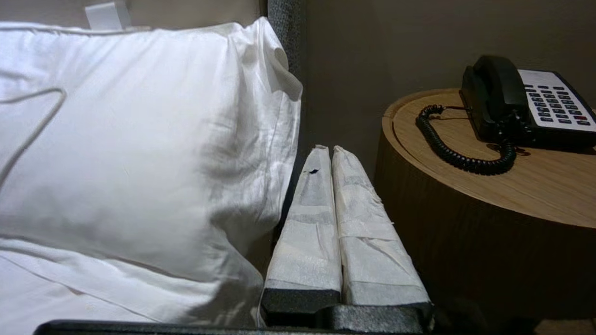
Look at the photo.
The range from the camera to pixel (546,195) is 349 millimetres.
Pixel (537,165) is at a depth of 400 millimetres.
From the viewpoint of this photo, pixel (92,61) is 429 millimetres away.
A string stretched from pixel (546,195) to pixel (61,31) would measure 705 millimetres.
